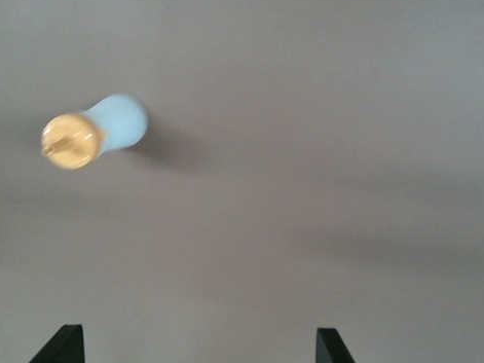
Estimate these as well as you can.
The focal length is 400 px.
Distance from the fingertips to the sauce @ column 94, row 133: 28 cm.
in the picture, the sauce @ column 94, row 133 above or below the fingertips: Above.
